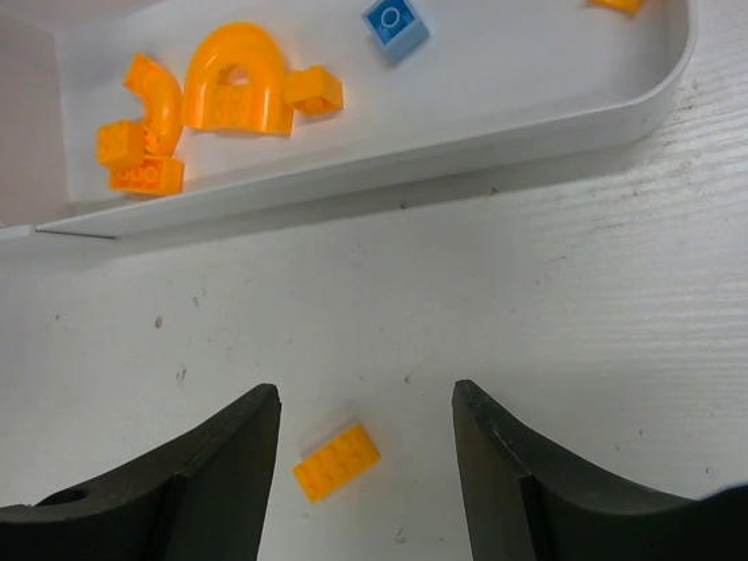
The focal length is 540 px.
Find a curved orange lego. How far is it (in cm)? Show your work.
Position in the image: (253, 107)
Opposite edges: (237, 129), (245, 22)
Apparent size = √((245 − 237)² + (129 − 22)²) = 107 px
Physical size ≈ 4.0 cm
Distance from the camera = focal length × physical size ÷ apparent size = 540 × 4.0 ÷ 107 = 20.2 cm
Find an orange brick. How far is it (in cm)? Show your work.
Position in the image: (349, 454)
Opposite edges: (325, 447), (348, 482)
Apparent size = √((348 − 325)² + (482 − 447)²) = 42 px
Physical size ≈ 1.6 cm
Distance from the camera = focal length × physical size ÷ apparent size = 540 × 1.6 ÷ 42 = 20.6 cm
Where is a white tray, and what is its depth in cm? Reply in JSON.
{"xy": [518, 77], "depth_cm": 17.3}
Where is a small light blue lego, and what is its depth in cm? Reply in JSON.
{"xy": [398, 29], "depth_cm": 18.0}
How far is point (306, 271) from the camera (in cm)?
21.2
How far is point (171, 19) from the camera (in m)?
0.227
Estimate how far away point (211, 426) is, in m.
0.108
